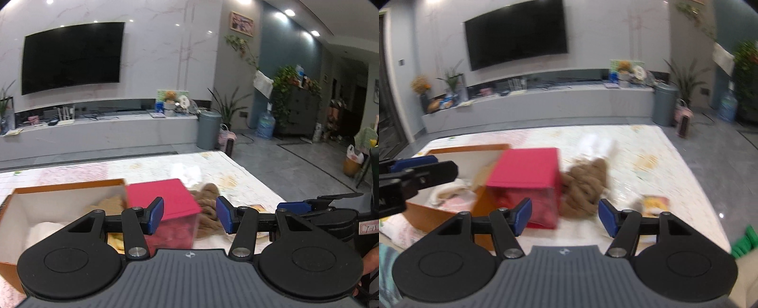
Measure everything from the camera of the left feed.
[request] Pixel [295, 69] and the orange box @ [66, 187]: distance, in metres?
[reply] 3.094
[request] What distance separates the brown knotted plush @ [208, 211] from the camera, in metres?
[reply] 0.373
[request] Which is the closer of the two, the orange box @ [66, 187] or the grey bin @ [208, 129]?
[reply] orange box
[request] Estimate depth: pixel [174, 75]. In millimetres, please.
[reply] 1798
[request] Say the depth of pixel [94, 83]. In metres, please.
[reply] 1.424
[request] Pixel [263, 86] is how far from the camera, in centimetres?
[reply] 216.9
